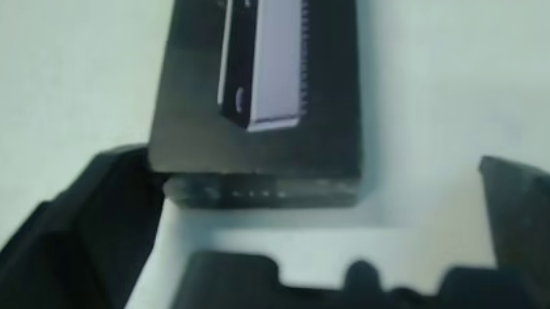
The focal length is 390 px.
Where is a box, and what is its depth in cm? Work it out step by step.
Pixel: (258, 127)
Edges: (168, 44), (356, 44)
Apparent span = 356 − 168 = 188 px
Physical span ≈ 5.4 cm
Depth = focal length × physical span ÷ apparent span = 390 × 5.4 ÷ 188 = 11.2 cm
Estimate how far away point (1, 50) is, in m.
0.137
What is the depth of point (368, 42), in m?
0.138
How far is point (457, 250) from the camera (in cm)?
11.3
